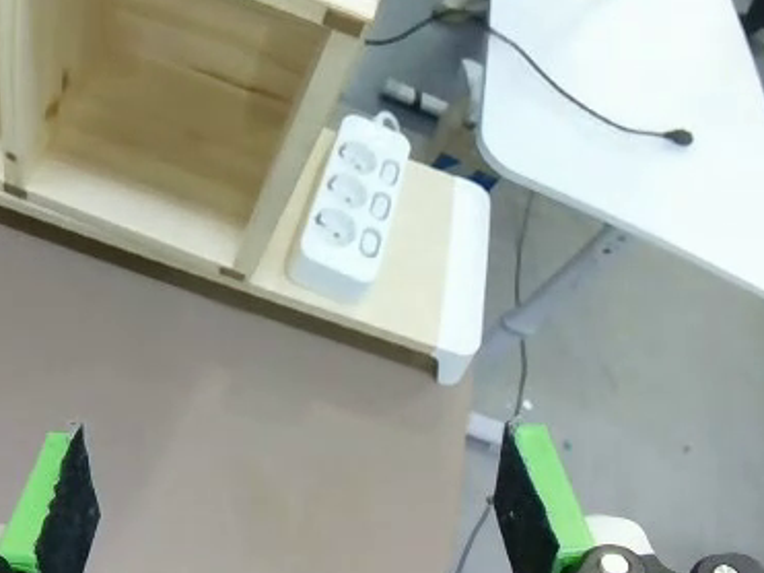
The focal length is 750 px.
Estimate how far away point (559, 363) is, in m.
1.870
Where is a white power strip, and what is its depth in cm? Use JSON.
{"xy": [357, 211], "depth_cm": 63.7}
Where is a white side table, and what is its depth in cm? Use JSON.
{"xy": [688, 205], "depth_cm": 94.9}
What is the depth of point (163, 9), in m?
0.625
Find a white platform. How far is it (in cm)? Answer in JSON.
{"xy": [460, 262], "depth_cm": 68.3}
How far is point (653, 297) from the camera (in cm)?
209.6
